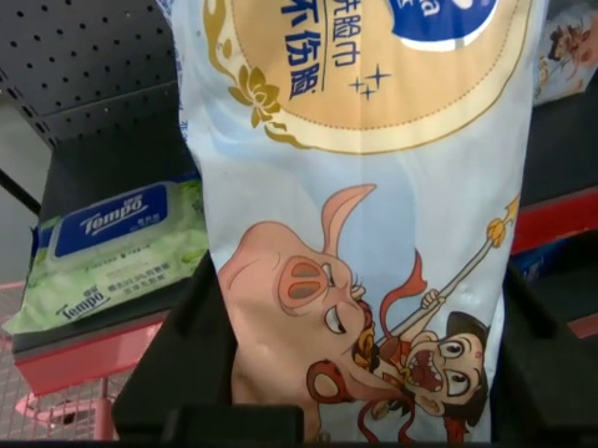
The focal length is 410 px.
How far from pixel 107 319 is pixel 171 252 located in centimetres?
8.8

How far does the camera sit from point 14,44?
0.448 m

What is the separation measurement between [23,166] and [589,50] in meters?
2.290

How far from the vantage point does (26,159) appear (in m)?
2.053

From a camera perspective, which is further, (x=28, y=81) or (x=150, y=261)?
(x=28, y=81)

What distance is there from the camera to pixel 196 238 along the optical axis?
321 millimetres

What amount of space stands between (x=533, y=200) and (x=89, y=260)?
380mm

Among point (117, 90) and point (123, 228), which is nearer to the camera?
point (123, 228)

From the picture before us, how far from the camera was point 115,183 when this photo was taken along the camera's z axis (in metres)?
0.464

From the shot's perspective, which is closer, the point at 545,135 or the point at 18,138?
the point at 545,135

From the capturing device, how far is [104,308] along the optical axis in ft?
1.095

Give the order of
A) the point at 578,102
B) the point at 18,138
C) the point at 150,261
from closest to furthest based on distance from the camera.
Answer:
1. the point at 150,261
2. the point at 578,102
3. the point at 18,138

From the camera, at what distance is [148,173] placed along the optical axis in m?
0.466

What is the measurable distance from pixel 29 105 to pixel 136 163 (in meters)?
0.145

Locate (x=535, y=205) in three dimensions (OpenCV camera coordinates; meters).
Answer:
(0.214, -0.016, 0.366)

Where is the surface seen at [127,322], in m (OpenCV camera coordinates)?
(-0.142, 0.082, 0.346)

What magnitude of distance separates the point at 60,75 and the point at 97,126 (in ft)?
0.228

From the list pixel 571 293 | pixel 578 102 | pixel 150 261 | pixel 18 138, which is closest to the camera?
pixel 150 261

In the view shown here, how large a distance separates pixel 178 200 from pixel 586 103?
17.22 inches

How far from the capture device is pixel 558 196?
367mm

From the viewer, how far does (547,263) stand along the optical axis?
2.263 ft

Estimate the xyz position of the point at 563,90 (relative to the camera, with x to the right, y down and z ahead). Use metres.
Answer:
(0.278, -0.141, 0.423)

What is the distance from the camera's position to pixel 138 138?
510 mm
